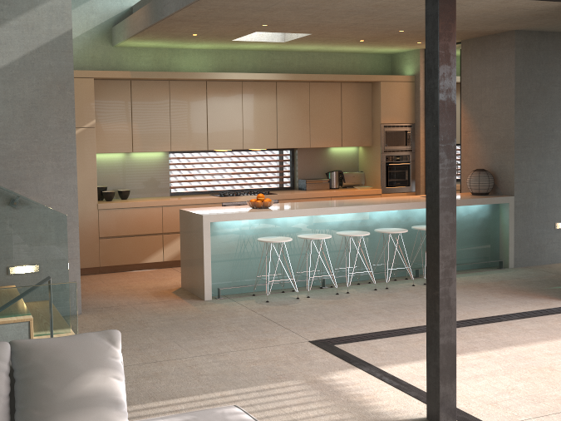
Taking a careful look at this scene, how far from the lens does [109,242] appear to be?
9254 mm

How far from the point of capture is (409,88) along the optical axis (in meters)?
11.0

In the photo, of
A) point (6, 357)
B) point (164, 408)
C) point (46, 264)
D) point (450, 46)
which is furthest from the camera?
point (46, 264)

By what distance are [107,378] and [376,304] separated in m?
4.71

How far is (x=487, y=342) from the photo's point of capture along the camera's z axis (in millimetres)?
6192

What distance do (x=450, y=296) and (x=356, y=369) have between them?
1333 millimetres

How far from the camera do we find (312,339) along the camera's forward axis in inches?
244

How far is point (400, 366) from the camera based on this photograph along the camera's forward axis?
18.2 feet

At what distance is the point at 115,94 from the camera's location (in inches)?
368

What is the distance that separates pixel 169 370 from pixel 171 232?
172 inches

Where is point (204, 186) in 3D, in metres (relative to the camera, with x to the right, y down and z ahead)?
(-1.11, -0.34, 10.55)

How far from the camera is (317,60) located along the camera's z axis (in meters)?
11.0

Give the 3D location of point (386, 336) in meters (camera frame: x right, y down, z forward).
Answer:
(0.89, 1.06, 6.33)

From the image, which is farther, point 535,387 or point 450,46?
point 535,387

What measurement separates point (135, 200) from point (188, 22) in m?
2.71

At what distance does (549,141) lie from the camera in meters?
9.55

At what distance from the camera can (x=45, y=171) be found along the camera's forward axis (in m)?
6.88

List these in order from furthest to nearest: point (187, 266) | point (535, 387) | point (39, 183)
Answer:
1. point (187, 266)
2. point (39, 183)
3. point (535, 387)

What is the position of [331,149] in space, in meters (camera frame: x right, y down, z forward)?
(0.77, -0.93, 11.24)

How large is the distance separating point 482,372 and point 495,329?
1266 mm

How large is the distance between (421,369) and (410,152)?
20.0ft

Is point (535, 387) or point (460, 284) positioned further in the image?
point (460, 284)
